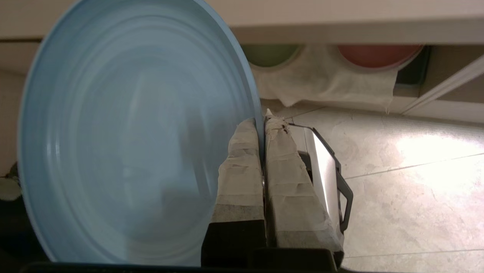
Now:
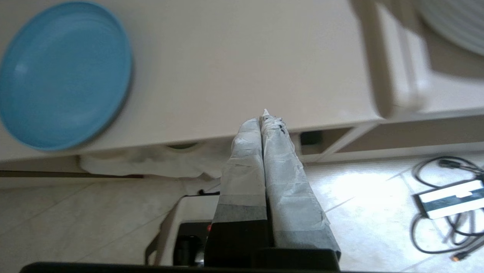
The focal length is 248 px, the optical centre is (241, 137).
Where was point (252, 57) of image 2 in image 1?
out of view
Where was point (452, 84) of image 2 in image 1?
out of view
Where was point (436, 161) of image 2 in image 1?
out of view
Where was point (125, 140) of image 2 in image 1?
[227, 22]
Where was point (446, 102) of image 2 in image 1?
out of view
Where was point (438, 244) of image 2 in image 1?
out of view
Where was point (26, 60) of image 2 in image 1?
out of view
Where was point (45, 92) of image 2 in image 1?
out of view
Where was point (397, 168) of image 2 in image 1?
out of view
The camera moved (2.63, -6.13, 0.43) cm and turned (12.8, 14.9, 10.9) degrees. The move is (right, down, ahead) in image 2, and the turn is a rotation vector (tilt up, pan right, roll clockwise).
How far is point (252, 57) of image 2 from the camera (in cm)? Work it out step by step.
Same point in image 1: out of view, so can't triangulate
Depth by eye ≈ 28.9 cm
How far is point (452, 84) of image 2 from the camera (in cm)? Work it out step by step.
Same point in image 1: out of view, so can't triangulate
Depth by eye ≈ 24.0 cm
